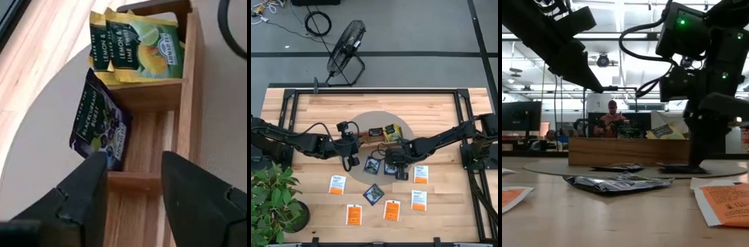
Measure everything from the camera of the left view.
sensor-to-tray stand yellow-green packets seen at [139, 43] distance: 25.0 cm
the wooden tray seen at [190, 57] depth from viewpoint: 23.9 cm
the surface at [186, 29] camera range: 25.2 cm
